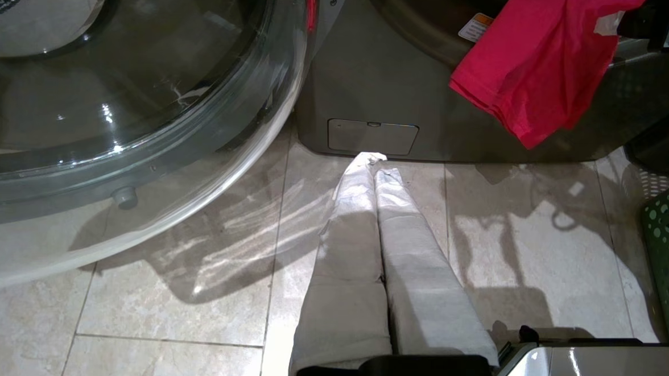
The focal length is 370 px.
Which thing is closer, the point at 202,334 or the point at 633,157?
the point at 202,334

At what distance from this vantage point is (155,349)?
0.626 meters

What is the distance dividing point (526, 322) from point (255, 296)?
1.616 feet

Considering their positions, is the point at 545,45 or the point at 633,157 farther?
the point at 633,157

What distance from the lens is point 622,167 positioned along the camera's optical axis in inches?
30.54

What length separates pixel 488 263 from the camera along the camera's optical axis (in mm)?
692

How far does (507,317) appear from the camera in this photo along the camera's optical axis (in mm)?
652

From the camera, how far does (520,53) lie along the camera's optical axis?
450 millimetres

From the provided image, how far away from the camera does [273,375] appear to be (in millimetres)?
611

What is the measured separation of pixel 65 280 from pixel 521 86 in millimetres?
827

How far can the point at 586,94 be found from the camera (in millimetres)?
484

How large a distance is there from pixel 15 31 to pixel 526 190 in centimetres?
85.4

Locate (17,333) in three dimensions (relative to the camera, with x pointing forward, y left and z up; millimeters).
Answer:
(635, 555, -254)

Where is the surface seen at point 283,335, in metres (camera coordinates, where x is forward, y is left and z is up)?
(0.637, 0.090, -0.258)

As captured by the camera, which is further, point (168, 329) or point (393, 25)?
point (168, 329)

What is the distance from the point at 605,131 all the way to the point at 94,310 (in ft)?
3.219

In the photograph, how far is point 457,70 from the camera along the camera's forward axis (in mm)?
479

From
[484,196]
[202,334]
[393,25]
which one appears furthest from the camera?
[484,196]

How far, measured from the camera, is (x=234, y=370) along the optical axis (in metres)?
0.614

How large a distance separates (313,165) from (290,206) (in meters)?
0.101

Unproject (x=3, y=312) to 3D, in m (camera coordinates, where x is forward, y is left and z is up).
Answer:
(0.649, 0.591, -0.222)

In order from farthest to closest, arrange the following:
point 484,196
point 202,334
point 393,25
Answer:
point 484,196 > point 202,334 > point 393,25

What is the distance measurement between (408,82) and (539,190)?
0.413 metres
